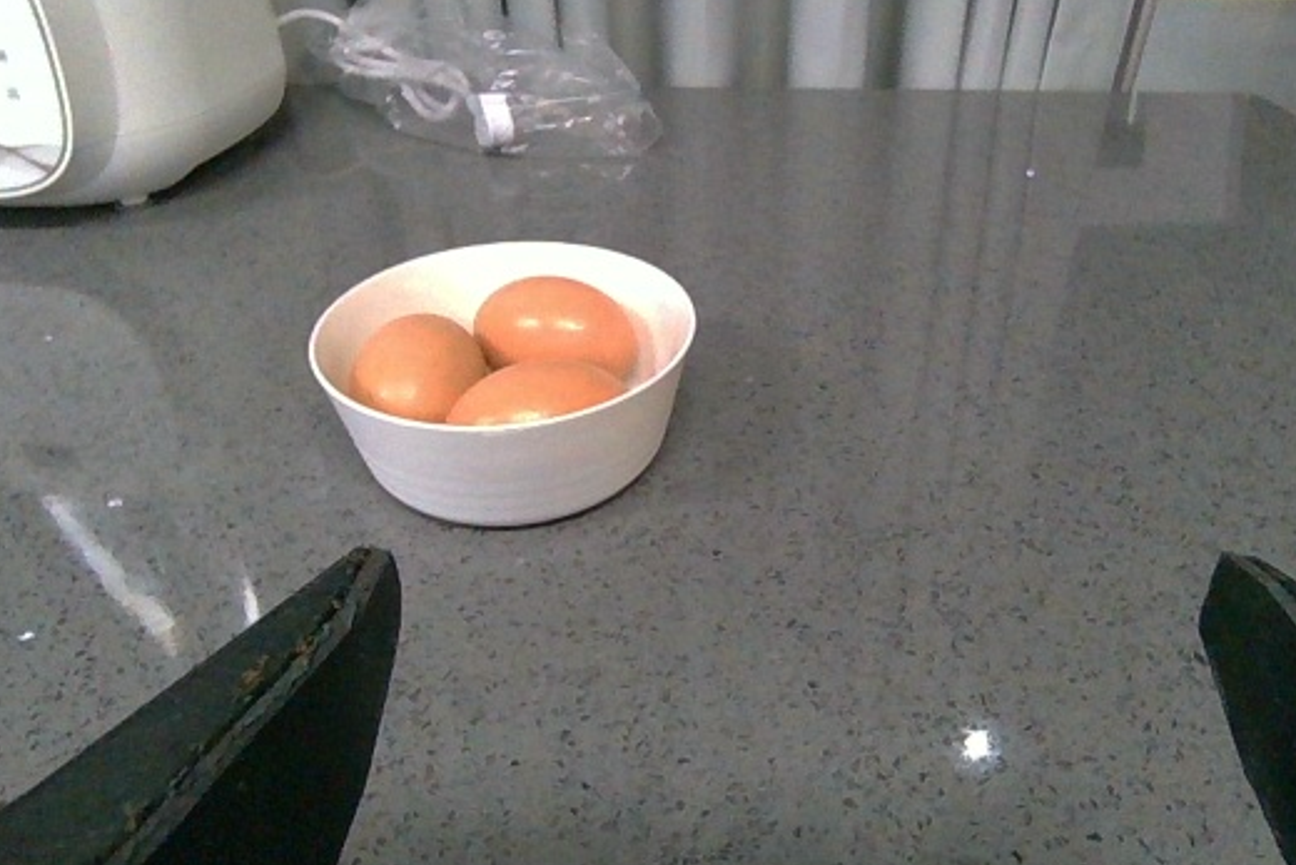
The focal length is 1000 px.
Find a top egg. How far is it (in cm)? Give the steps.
Pixel: (534, 320)
Edges: (477, 317), (633, 332)
Size in pixels = √((633 - 477)² + (332 - 317)²) = 157 px
Physical size ≈ 5.3 cm
Depth = focal length · physical size / size in pixels = 1000 · 5.3 / 157 = 33.8 cm
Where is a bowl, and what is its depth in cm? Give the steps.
Pixel: (549, 469)
Edges: (320, 383), (679, 383)
Size in pixels = 679 - 320 = 359 px
Physical size ≈ 10.5 cm
Depth = focal length · physical size / size in pixels = 1000 · 10.5 / 359 = 29.2 cm
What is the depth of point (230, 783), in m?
0.07
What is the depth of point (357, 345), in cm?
31.4
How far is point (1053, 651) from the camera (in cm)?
25.6
